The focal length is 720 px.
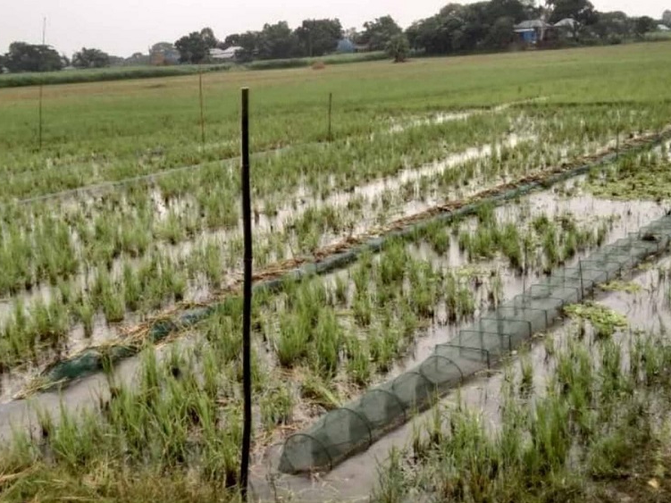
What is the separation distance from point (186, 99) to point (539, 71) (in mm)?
14514

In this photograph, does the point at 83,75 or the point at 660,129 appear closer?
the point at 660,129

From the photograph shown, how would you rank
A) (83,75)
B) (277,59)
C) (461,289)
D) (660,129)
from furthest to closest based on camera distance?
(277,59)
(83,75)
(660,129)
(461,289)

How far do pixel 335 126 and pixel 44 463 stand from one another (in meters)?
12.1

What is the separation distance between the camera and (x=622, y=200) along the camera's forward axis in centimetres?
728

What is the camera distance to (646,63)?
29461 millimetres

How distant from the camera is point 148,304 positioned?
4.71 m

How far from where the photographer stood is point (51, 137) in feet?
50.8

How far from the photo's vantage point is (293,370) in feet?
12.2

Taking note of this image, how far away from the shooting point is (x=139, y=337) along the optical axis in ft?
13.4

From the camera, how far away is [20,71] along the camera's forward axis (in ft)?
155

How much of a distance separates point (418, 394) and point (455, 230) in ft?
10.6

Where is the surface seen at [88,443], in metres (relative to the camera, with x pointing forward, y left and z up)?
(2.91, 0.99, -0.77)

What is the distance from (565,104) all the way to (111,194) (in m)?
11.6

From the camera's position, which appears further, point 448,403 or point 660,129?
point 660,129

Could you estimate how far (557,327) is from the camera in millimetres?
4110

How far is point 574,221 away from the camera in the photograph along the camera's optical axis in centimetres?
652

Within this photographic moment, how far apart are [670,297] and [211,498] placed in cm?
317

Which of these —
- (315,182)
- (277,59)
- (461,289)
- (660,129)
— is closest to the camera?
(461,289)

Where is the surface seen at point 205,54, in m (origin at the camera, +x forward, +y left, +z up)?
(59.12, 10.58, 16.13)

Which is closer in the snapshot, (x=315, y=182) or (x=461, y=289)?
(x=461, y=289)

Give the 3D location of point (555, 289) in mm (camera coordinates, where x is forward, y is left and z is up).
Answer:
(4567, -1387, -237)

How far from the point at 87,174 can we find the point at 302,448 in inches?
326
